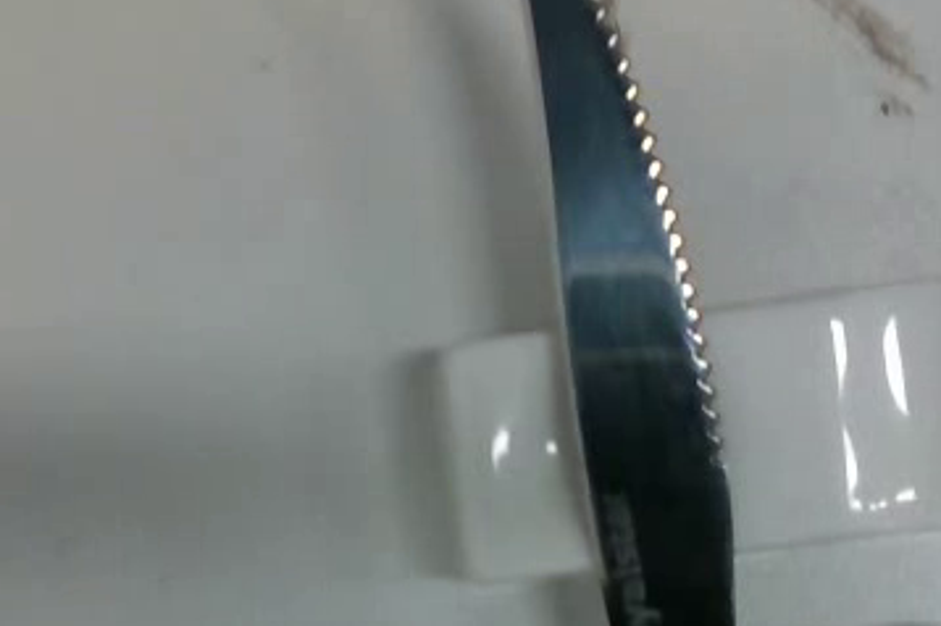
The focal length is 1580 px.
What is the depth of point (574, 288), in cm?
19.2
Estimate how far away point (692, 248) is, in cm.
21.3
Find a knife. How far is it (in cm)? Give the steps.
Pixel: (642, 409)
Edges: (582, 444), (717, 422)
Apparent span = √((717 − 582)² + (444 − 422)²) = 137 px
Real span ≈ 1.7 cm
Depth = focal length × real span ÷ apparent span = 1580 × 1.7 ÷ 137 = 19.6 cm
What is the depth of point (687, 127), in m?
0.21
